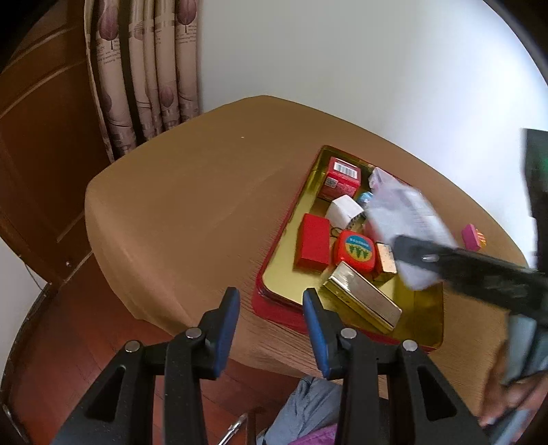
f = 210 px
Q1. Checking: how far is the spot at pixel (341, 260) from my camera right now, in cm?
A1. 19.3

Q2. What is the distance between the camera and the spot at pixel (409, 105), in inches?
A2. 15.1

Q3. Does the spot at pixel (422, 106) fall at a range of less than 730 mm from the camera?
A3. yes

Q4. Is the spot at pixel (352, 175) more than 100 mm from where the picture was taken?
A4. yes

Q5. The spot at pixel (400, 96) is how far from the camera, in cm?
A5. 38.1

